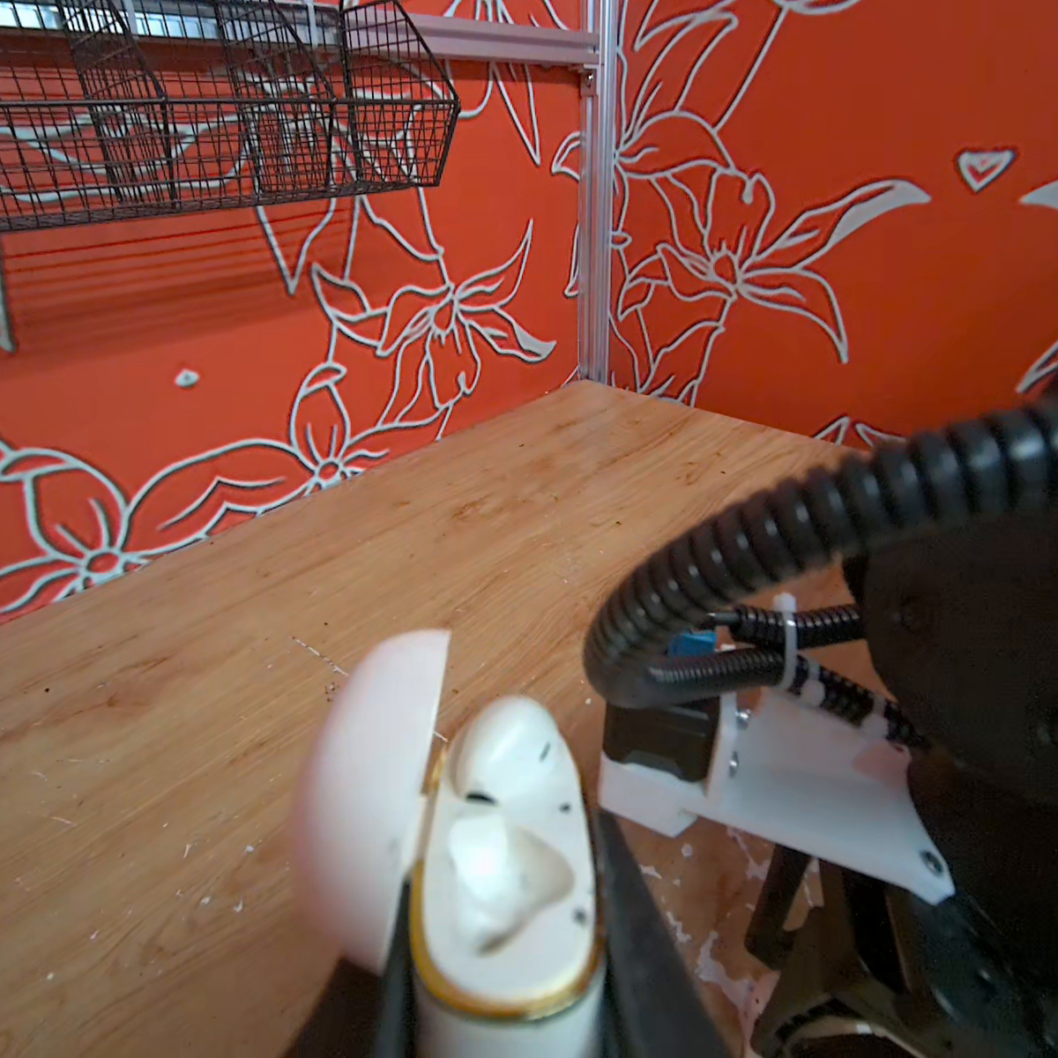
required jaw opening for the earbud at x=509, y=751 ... 1.3 cm.
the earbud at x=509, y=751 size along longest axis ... 1.8 cm.
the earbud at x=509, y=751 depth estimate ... 8.5 cm.
